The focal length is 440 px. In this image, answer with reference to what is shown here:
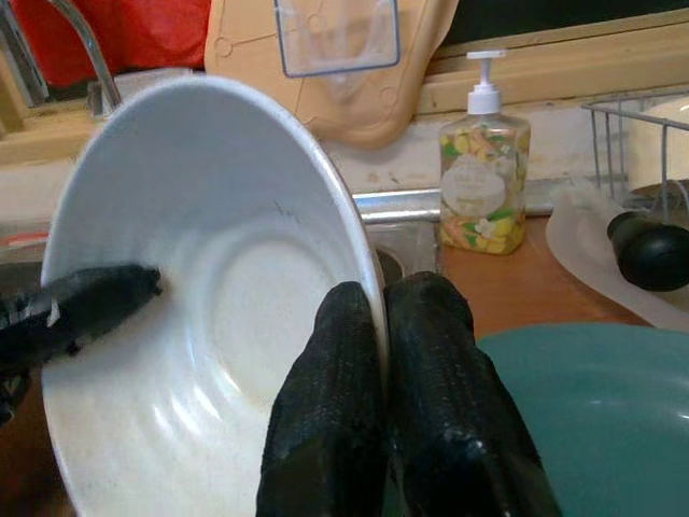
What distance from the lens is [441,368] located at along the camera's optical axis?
63mm

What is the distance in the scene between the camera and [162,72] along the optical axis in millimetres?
602

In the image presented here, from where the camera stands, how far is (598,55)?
47.7cm

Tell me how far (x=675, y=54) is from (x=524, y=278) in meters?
0.307

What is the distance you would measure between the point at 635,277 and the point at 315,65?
0.363 m

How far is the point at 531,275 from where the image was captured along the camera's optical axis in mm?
381

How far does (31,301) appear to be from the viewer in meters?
0.170

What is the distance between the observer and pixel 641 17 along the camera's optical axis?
49.2 cm

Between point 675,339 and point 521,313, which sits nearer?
point 675,339

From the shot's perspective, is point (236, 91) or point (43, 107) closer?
point (236, 91)

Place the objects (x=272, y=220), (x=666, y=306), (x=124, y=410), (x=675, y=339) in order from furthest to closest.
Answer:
(x=666, y=306) > (x=675, y=339) > (x=124, y=410) > (x=272, y=220)

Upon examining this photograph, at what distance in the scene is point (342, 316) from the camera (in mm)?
77

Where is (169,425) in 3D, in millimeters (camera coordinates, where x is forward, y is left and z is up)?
(185, 74, -74)

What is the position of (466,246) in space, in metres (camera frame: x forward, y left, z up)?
(0.437, -0.124, 0.007)

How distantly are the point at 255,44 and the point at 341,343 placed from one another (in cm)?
53.3

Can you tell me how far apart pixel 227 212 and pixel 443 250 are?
31.6cm

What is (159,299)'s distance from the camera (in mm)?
194

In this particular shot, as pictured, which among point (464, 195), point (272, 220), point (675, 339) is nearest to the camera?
point (272, 220)

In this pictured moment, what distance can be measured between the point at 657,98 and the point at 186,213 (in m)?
0.506

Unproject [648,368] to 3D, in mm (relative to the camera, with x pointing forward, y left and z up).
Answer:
(223, -158, -60)

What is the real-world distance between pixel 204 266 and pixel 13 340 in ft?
0.249

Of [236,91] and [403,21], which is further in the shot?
[403,21]

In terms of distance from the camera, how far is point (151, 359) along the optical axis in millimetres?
193
